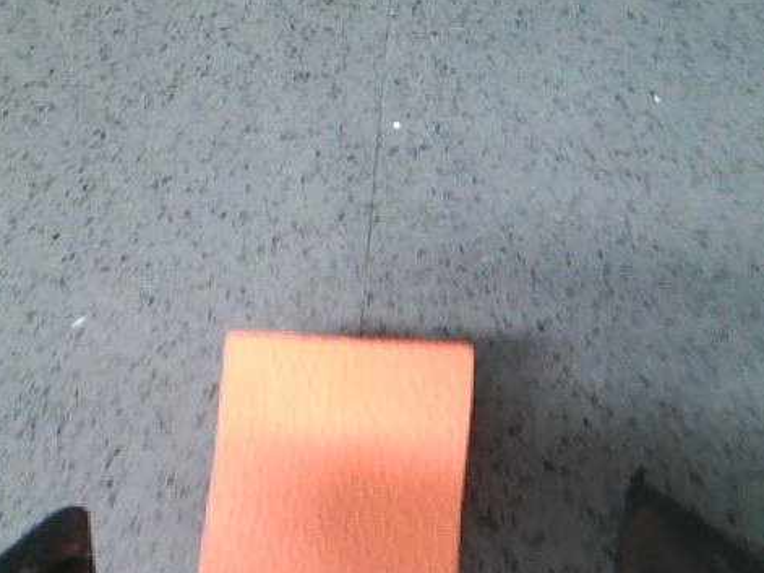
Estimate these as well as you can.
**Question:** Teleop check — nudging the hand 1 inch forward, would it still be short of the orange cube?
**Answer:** yes

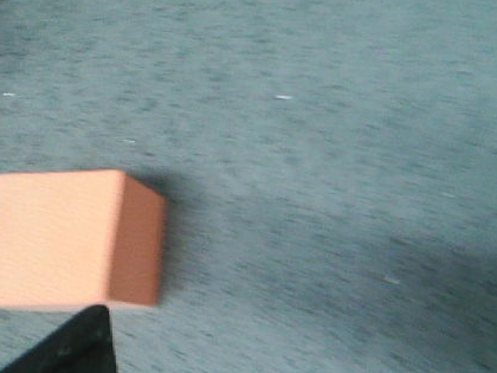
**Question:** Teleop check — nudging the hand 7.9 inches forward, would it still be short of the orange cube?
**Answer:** no

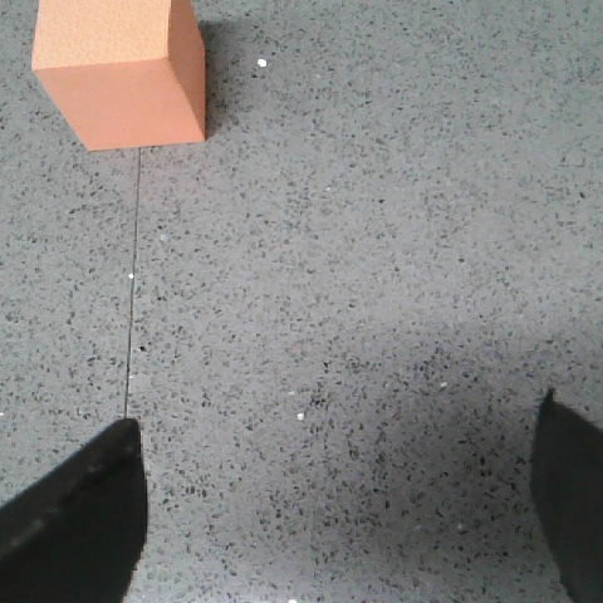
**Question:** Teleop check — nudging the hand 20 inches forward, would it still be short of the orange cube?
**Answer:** no

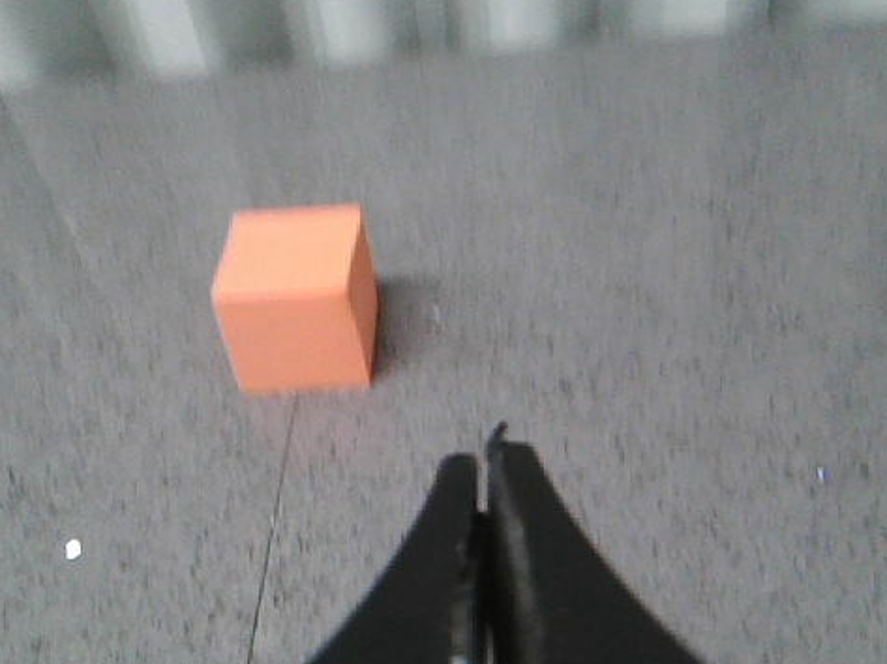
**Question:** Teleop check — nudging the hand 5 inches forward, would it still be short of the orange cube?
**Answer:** yes

